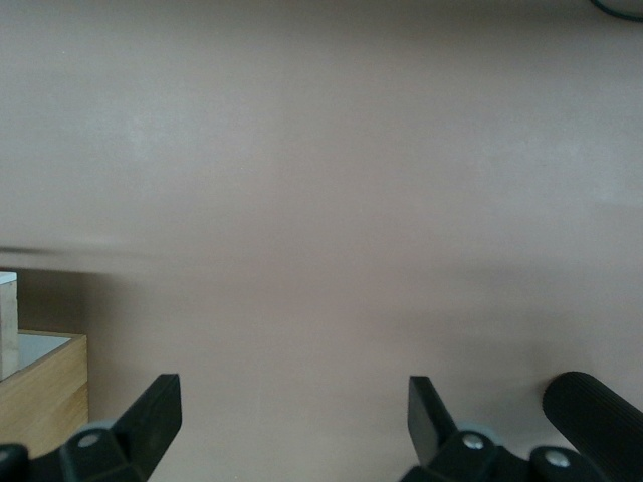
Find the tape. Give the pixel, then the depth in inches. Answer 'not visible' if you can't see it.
not visible
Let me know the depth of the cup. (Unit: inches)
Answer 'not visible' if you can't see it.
not visible
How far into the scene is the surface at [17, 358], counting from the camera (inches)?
18.9
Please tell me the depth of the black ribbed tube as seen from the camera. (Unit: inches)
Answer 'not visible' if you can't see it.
19.5
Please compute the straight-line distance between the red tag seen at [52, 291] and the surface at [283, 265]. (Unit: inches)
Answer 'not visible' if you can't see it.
not visible
